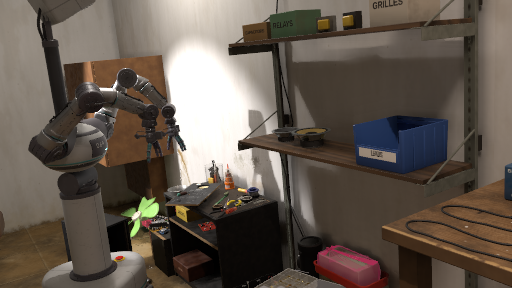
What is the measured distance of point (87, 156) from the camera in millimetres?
1748

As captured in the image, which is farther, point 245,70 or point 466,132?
point 245,70

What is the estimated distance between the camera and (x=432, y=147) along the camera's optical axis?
1204mm

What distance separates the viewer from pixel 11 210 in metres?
3.247

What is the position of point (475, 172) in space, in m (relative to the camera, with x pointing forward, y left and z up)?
(1.203, -0.558, -0.072)

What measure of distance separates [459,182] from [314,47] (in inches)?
28.90

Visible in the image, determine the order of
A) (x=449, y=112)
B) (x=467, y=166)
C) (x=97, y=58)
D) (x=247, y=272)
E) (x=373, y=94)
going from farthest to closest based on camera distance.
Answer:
1. (x=97, y=58)
2. (x=247, y=272)
3. (x=373, y=94)
4. (x=449, y=112)
5. (x=467, y=166)

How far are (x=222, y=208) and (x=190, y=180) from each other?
0.898m

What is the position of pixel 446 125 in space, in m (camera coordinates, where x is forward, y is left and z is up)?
(1.223, -0.492, 0.048)

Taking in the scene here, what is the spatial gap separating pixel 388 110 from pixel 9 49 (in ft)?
8.819

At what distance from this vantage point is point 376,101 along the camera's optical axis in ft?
4.867

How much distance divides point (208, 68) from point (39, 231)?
1.793 meters

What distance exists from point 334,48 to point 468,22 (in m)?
0.530

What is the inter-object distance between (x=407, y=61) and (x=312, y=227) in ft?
2.647

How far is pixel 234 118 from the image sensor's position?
225.4 cm

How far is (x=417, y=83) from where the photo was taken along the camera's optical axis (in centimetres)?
134.2

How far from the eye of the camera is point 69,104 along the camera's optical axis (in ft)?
5.256

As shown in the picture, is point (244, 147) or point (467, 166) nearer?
point (467, 166)

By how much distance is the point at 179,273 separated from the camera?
7.589 feet

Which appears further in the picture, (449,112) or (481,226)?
(449,112)

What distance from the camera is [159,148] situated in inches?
71.38

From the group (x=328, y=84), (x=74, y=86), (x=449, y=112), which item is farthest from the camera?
(x=74, y=86)

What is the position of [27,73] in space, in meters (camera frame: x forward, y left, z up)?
(3.202, 1.546, 0.477)
